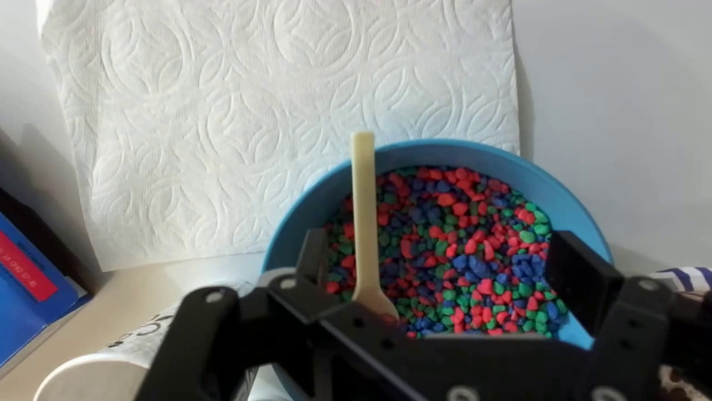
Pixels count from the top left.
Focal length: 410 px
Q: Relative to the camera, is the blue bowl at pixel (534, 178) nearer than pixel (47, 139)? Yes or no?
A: Yes.
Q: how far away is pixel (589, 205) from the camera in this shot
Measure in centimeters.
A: It's about 24.8 cm away.
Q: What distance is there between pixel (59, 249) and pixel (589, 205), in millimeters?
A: Roughly 345 mm.
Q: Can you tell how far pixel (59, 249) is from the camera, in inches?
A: Its depth is about 10.9 in.
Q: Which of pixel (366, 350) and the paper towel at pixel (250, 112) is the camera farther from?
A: That's the paper towel at pixel (250, 112).
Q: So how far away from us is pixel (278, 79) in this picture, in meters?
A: Pixel (278, 79) sits about 0.247 m away.
